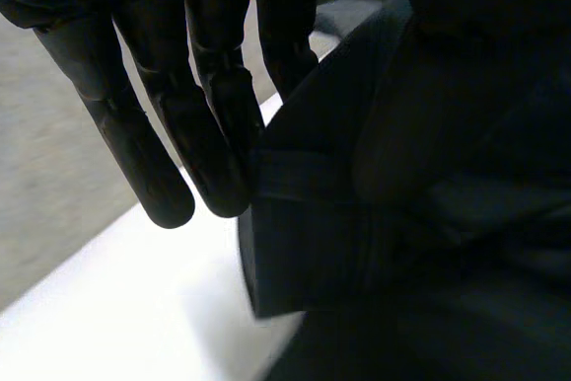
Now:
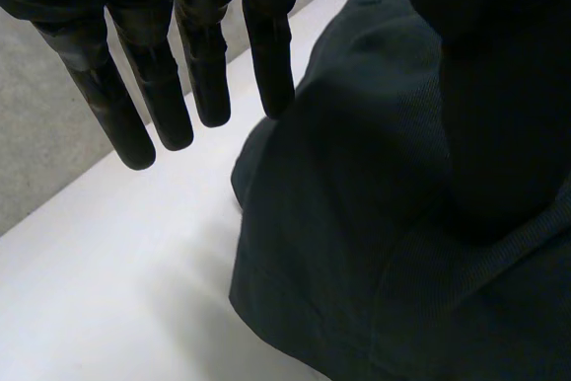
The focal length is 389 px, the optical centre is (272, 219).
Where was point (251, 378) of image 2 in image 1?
out of view
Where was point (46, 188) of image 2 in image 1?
[92, 224]
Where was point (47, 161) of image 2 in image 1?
[93, 196]
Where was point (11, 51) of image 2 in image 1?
[57, 86]
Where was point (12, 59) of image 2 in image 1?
[58, 94]
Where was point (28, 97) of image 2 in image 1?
[73, 131]
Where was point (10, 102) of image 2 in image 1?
[56, 137]
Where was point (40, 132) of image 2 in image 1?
[86, 167]
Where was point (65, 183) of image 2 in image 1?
[111, 218]
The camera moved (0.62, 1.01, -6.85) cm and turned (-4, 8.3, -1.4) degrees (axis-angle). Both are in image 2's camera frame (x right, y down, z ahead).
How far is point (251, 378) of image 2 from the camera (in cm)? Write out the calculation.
In image 1: out of view, so can't triangulate
Estimated depth ≈ 19.0 cm
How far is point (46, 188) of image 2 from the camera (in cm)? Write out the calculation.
In image 1: (92, 224)
Lens distortion: small
Without the rotation = (92, 224) rotated by (4, -8.3, 1.4) degrees = (18, 191)
Shift in x = 18 - 46 = -28 px
Pixels from centre = 18 - 272 = -254 px
Depth = (focal length × move right - pixels from centre × move ahead) / shift = (389 × 0.62 - (-254) × (-6.85)) / (-28) = (241.18 - 1739.9) / (-28) = -1498.72 / (-28) = 53.5 cm
